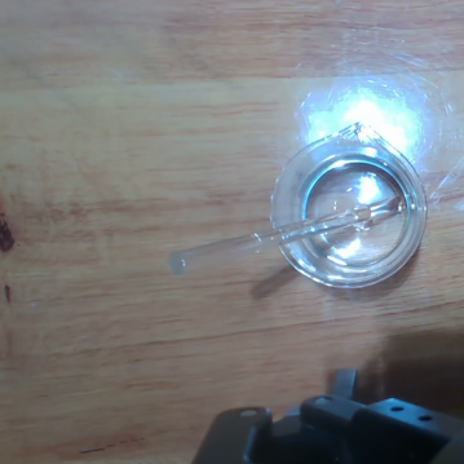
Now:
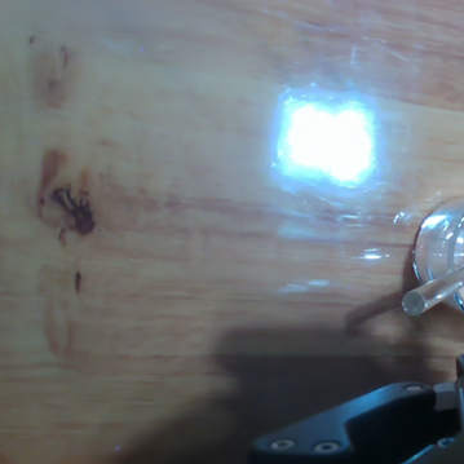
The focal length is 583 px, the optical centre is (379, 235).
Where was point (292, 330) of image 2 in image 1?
[202, 311]
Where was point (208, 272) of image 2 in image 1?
[117, 268]
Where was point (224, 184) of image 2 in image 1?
[118, 185]
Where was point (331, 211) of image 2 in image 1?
[220, 195]
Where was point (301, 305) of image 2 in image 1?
[207, 287]
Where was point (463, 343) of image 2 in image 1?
[369, 302]
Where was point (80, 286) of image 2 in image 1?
[10, 297]
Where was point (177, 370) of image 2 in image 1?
[105, 361]
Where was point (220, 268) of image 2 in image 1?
[127, 263]
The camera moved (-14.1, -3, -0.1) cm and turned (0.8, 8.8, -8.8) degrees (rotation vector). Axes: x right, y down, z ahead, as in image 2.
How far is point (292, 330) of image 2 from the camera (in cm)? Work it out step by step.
In image 1: (202, 311)
Lens distortion: small
Corrected for the turn = (202, 311) rotated by (-0.8, -8.8, 8.8) degrees = (87, 287)
Disparity in x = 87 - 292 = -205 px
Pixels from centre = 87 - 379 = -292 px
Depth = (focal length × move right - pixels from centre × move ahead) / disparity = (583 × (-14.1) - (-292) × (-0.1)) / (-205) = (-8220.3 - 29.2) / (-205) = -8249.5 / (-205) = 40.2 cm
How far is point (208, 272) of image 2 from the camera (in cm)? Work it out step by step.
In image 1: (117, 268)
Lens distortion: small
Corrected for the turn = (117, 268) rotated by (-0.8, -8.8, 8.8) degrees = (-2, 228)
Disparity in x = -2 - 208 = -210 px
Pixels from centre = -2 - 379 = -381 px
Depth = (focal length × move right - pixels from centre × move ahead) / disparity = (583 × (-14.1) - (-381) × (-0.1)) / (-210) = (-8220.3 - 38.1) / (-210) = -8258.4 / (-210) = 39.3 cm
